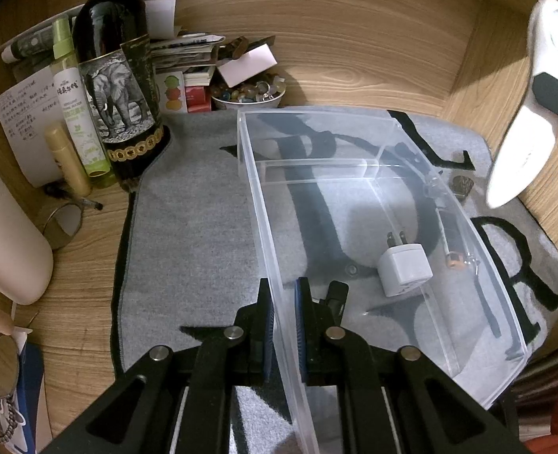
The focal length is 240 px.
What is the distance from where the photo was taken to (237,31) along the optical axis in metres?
0.273

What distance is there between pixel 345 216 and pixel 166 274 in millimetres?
172

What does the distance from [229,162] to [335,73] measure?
0.270m

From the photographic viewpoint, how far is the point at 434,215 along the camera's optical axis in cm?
18.7

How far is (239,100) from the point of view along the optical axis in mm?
279

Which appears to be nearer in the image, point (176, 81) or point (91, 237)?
point (91, 237)

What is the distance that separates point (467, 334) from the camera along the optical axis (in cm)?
15.9

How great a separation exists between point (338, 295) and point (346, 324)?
0.024 metres

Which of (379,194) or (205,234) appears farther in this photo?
(379,194)

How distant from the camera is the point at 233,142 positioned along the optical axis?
0.278m

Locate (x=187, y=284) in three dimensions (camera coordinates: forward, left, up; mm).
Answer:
(178, 72, -45)

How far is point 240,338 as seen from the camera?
0.076 m

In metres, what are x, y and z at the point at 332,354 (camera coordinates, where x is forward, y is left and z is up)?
(0.072, -0.018, -0.043)

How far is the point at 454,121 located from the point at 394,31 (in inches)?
10.28

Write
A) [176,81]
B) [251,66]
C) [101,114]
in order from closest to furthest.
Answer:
[101,114] → [176,81] → [251,66]

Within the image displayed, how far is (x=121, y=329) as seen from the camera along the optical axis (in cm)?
14.8

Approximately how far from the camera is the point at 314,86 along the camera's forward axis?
0.376 meters

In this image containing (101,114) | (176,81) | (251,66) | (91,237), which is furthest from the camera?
(251,66)

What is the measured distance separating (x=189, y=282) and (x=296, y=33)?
376mm

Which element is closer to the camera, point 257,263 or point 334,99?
point 257,263

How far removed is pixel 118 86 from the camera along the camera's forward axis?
142 millimetres

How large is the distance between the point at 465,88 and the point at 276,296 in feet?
1.922

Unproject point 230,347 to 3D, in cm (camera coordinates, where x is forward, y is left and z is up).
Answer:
(7.1, 1.6, -3.9)
